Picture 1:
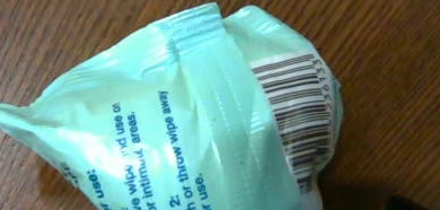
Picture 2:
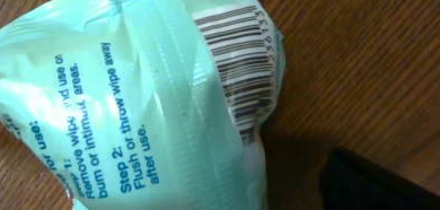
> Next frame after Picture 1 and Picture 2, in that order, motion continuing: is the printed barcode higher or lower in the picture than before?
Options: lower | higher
higher
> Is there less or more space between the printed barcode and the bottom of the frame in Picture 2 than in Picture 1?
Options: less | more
more
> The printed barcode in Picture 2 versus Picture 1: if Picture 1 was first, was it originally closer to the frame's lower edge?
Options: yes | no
yes
